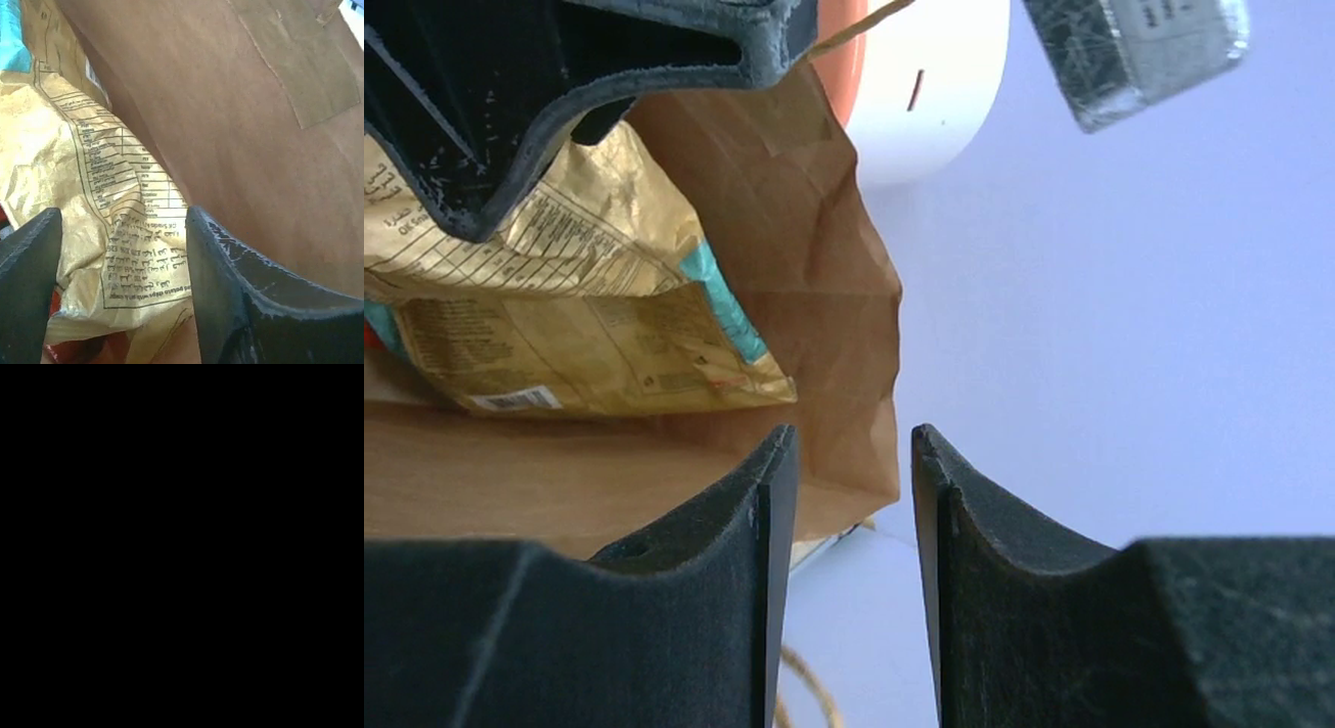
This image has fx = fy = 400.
<question>Sideways distance, fingertips to the tan chip bag at (78, 195)? Measure in centimetres. Format: JSON Count right as positive.</question>
<answer>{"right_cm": -1.7}</answer>
<question>Estimate how much forward motion is left before the fingertips come level with the tan chip bag at (78, 195). Measure in centimetres. Format: JSON</question>
<answer>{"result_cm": 0.8}</answer>
